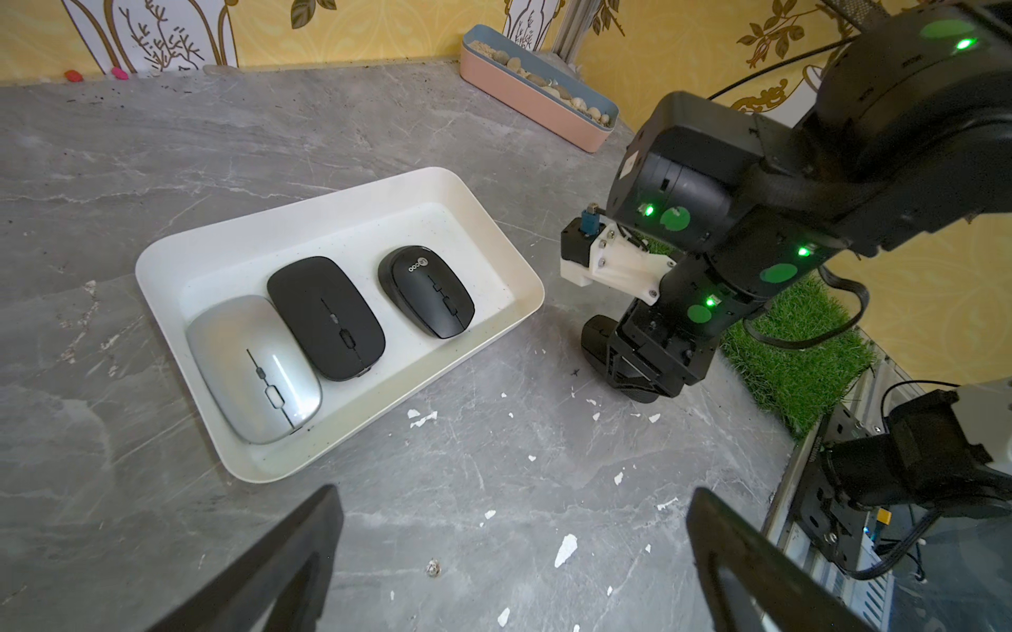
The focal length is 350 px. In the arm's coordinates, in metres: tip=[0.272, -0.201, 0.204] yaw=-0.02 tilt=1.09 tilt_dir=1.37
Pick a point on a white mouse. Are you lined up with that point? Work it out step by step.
White mouse: pixel (254, 367)
Going straight down, the gripper lands at: (415, 538)
Error right in the image ≈ -0.127 m
Error up in the image ≈ 0.092 m
Image right, in the arm's axes = (cos(yaw), sin(yaw)) = (cos(-0.02), sin(-0.02)) = (1.000, -0.020)
Image up, in the arm's axes = (-sin(yaw), cos(yaw)) = (0.020, 1.000)
Move = error right × image right + error up × image up = -0.127 × (1.000, -0.020) + 0.092 × (0.020, 1.000) = (-0.125, 0.095) m
Target = tip + move = (0.272, -0.201) + (-0.125, 0.095) = (0.147, -0.106) m
Distance to move = √((-0.125)² + 0.095²) = 0.157 m
Lined up (within 0.02 m)? 0.157 ≥ 0.02, so no
